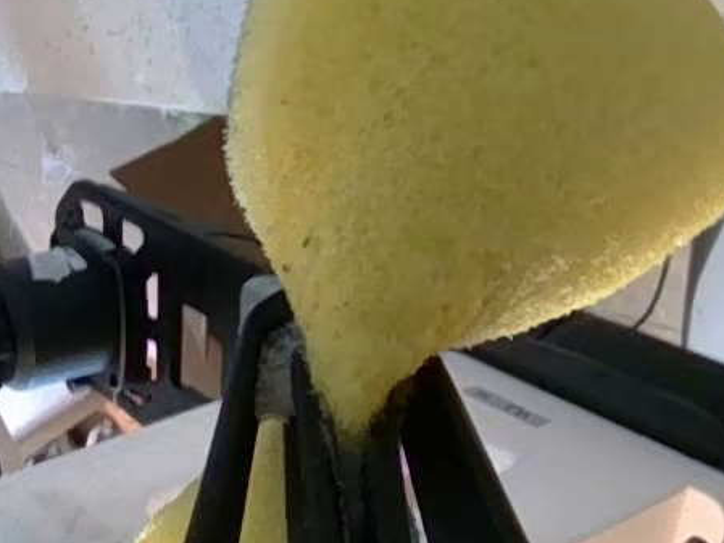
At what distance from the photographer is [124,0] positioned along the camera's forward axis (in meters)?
0.522

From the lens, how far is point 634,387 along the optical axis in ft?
1.659

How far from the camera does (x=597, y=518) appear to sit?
389 mm

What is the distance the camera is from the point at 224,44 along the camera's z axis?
476mm

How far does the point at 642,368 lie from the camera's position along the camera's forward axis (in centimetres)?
55.0

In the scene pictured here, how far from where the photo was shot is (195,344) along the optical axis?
655 mm

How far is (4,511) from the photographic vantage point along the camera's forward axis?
34.4 centimetres

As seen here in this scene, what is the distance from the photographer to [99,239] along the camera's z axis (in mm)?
697

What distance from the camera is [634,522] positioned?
39.6 centimetres

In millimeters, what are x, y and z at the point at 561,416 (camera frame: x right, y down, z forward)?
(85, 63, 459)
